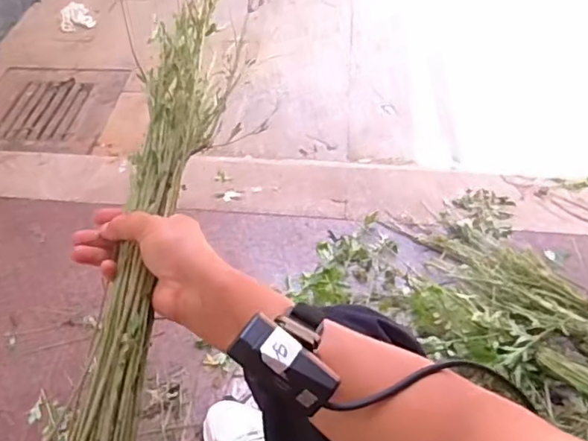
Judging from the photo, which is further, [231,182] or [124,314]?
[231,182]

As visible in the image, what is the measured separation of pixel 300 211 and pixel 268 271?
176 mm

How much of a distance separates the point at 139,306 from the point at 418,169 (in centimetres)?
118.8

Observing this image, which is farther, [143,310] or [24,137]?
[24,137]

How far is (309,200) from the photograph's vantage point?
4.256 feet

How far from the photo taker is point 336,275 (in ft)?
3.604

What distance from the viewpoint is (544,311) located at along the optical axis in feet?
3.311

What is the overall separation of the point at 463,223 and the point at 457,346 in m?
0.339

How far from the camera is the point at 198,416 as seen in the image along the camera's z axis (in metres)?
0.909

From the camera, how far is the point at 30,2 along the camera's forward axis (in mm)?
1986

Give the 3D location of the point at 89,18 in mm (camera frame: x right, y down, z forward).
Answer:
(-733, -725, 1936)

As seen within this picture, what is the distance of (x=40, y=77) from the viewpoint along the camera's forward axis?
69.48 inches

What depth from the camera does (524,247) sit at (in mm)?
1134

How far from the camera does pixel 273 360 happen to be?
0.348 m

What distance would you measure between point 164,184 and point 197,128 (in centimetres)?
6.4

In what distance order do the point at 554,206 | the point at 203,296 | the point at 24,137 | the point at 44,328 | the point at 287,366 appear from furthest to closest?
the point at 24,137, the point at 554,206, the point at 44,328, the point at 203,296, the point at 287,366

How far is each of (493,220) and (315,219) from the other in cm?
37.6

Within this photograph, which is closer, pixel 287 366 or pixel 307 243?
pixel 287 366

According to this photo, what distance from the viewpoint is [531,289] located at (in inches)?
42.18

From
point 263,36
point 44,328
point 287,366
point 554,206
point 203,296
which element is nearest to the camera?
point 287,366

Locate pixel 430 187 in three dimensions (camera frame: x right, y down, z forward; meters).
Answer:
(0.324, -0.079, 1.373)

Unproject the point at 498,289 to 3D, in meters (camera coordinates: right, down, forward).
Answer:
(0.364, 0.124, 1.037)

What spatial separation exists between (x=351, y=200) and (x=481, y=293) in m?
0.380
